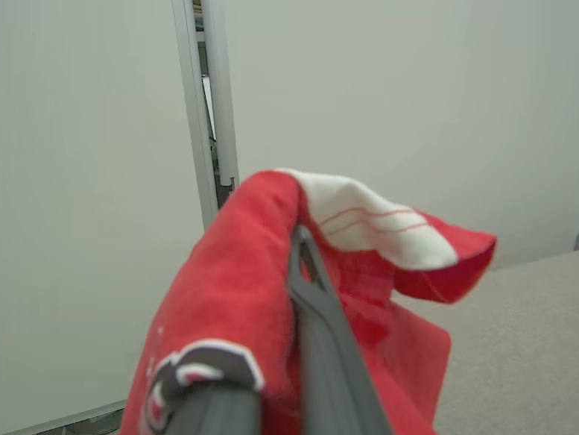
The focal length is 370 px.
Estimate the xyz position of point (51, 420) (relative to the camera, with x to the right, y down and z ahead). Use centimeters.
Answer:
(-46.3, 39.5, 68.5)

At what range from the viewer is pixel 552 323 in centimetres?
42.7

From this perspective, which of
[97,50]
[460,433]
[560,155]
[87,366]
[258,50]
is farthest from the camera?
[560,155]

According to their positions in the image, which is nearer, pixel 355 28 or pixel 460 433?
pixel 460 433

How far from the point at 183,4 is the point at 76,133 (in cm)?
26.2

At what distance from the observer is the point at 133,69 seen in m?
0.560

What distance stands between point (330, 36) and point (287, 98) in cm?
13.1

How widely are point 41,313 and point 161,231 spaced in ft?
0.814

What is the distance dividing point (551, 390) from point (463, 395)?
0.082 metres

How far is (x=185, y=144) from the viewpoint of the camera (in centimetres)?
62.4

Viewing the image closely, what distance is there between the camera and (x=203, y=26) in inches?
23.01

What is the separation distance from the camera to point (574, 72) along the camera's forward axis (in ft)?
2.853

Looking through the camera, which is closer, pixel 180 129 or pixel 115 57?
pixel 115 57

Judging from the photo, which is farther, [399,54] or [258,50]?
[399,54]

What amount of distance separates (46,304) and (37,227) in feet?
0.467

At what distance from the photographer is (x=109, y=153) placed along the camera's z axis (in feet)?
1.914

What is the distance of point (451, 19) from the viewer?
711 mm

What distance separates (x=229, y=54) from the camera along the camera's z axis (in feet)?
1.970

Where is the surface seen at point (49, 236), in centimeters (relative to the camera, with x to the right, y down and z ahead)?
(-39.4, 3.0, 58.7)

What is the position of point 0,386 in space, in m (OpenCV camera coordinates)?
(-0.521, 0.305, 0.630)

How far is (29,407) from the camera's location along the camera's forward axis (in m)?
0.660

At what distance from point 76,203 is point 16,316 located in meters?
0.227

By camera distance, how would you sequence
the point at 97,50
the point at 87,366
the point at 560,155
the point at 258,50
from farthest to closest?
the point at 560,155, the point at 87,366, the point at 258,50, the point at 97,50
